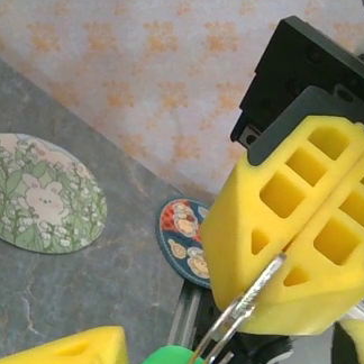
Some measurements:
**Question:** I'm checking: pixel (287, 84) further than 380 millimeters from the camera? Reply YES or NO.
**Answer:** NO

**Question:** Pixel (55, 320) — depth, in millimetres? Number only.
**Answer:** 458

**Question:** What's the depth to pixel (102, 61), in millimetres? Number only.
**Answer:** 719

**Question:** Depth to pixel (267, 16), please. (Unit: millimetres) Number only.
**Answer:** 628

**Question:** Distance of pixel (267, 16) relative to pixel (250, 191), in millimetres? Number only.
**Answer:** 577

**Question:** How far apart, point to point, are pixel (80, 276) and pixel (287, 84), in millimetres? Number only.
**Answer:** 408

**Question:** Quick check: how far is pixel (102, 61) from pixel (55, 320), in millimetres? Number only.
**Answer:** 422

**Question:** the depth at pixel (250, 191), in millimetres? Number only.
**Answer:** 115

